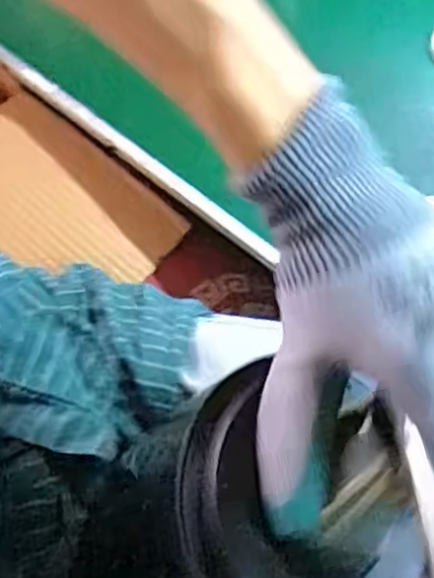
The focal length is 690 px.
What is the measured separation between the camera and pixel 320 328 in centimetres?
25.7

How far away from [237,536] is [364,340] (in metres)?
0.101

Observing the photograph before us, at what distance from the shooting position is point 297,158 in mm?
257

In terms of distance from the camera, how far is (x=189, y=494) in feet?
0.965

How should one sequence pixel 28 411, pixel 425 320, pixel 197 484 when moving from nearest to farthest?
pixel 425 320, pixel 197 484, pixel 28 411

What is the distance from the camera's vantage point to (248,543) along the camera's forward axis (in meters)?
0.284

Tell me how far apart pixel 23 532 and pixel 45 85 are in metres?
0.396

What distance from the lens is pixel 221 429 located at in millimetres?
295

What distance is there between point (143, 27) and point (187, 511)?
19.4cm

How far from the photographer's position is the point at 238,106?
256 mm

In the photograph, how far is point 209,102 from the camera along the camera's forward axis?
10.20 inches

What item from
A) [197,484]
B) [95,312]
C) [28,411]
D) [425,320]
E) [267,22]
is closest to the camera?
[425,320]

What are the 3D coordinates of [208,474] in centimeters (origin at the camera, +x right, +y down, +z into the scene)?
(-0.3, 7.5, 29.3)

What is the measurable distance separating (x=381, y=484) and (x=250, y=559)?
6.1 cm

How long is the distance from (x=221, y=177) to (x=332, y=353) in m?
0.576

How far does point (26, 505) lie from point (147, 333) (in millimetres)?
117

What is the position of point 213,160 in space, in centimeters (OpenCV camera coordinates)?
(-0.3, -15.1, 79.7)

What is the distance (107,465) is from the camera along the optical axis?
38.4 cm

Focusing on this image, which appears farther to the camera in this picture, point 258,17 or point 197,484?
point 197,484

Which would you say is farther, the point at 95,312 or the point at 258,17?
the point at 95,312

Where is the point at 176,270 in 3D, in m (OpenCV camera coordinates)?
(-0.035, -0.018, 0.618)

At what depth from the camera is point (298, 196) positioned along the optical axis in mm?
258
